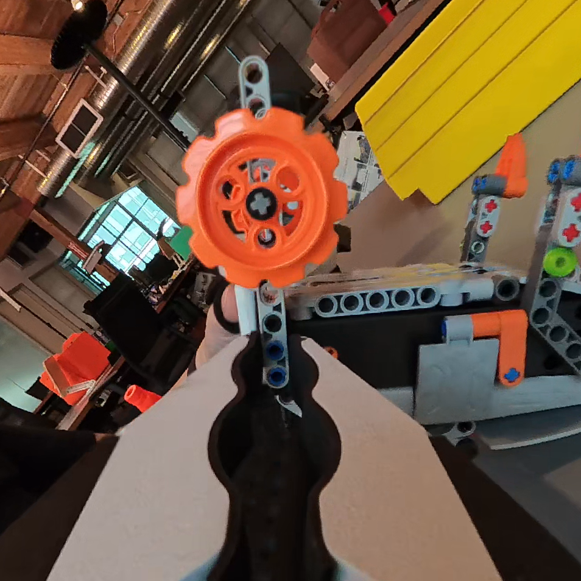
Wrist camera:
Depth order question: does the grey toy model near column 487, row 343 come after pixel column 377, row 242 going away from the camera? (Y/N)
N
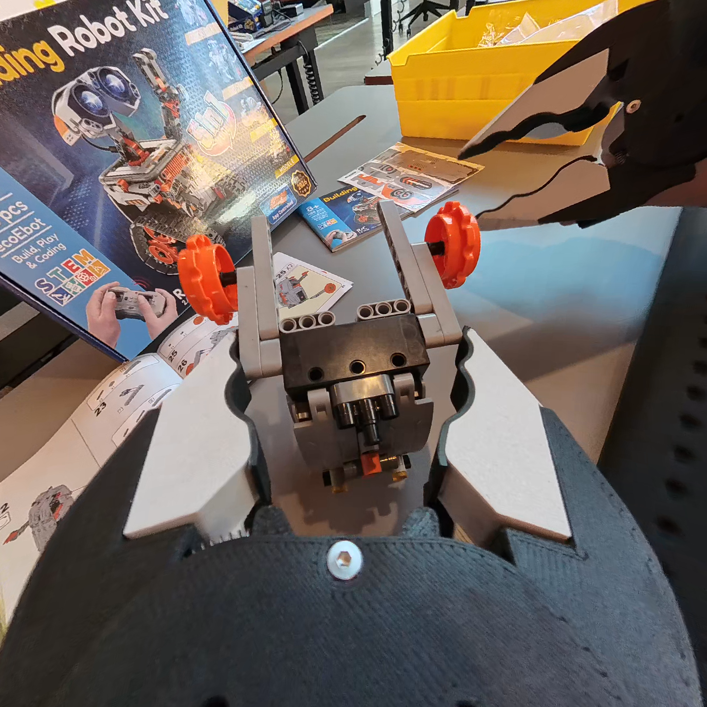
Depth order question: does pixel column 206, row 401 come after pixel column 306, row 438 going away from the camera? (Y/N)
N
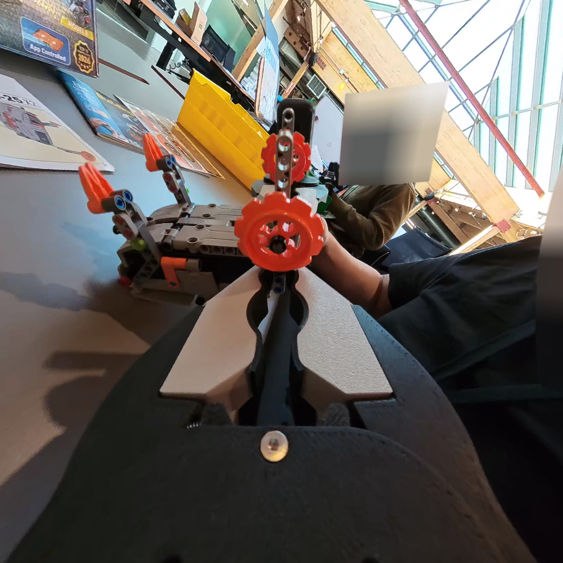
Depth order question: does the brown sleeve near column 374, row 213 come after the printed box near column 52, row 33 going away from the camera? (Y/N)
Y
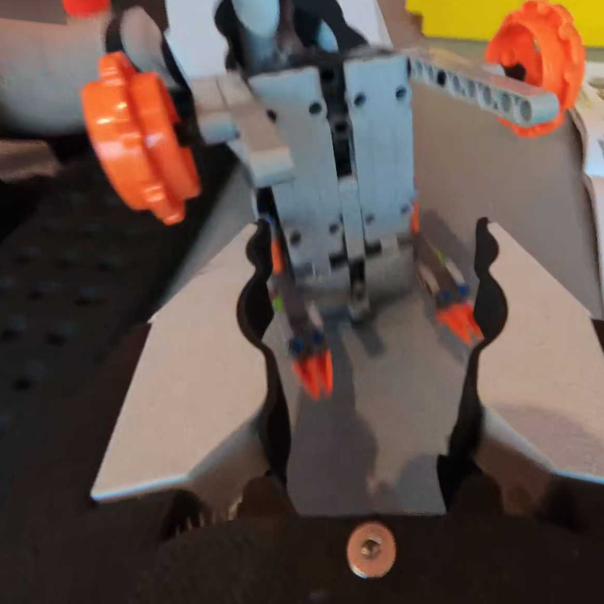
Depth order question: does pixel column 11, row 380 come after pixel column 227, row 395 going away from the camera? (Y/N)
Y
